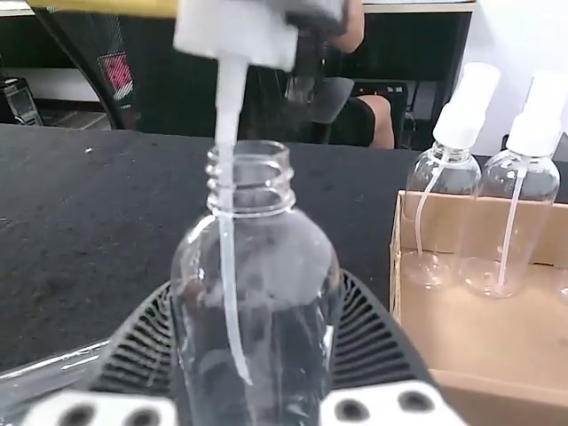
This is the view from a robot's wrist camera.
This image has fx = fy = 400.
does the surface at (x=25, y=114) sit closer to the lens than the dip tube at (x=230, y=293) does
Write 1 for yes and 0 for no.
Answer:
0
Identify whichever of the surface at (x=453, y=150) and the surface at (x=17, y=246) lies farther from the camera.
Answer:
surface at (x=17, y=246)
nearer the camera? the surface at (x=74, y=184) or the surface at (x=152, y=236)
Answer:
surface at (x=152, y=236)
Does the gap between the lens and the surface at (x=256, y=408) exceed 7.3 in? Write 1 for yes and 0 for no.
Answer:
0
How far from the camera would you say the surface at (x=197, y=206) is? Measure in inches. Just the number.
Answer:
16.8
